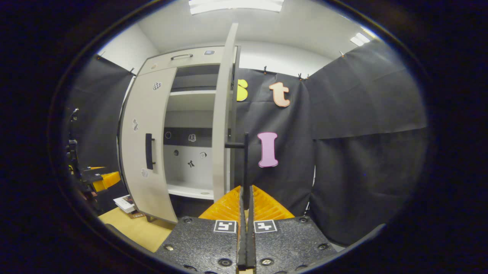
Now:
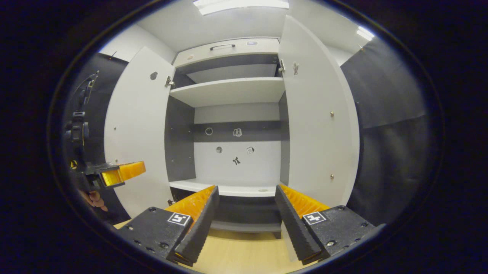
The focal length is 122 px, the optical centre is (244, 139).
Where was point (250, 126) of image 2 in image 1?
[204, 133]
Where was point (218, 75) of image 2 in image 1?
[179, 82]
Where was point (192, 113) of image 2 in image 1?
hidden
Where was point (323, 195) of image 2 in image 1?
hidden
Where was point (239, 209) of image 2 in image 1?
[193, 208]
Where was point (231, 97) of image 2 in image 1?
[185, 105]
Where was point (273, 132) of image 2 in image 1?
hidden
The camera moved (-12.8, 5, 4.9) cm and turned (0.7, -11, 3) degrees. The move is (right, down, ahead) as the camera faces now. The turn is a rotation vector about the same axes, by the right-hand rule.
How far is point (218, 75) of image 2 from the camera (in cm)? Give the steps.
Same point in image 1: (179, 82)
Lens distortion: too large to triangulate
Depth by eye ≈ 52.8 cm
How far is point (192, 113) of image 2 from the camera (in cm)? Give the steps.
Same point in image 1: hidden, so can't triangulate
Depth by eye ≈ 61.6 cm
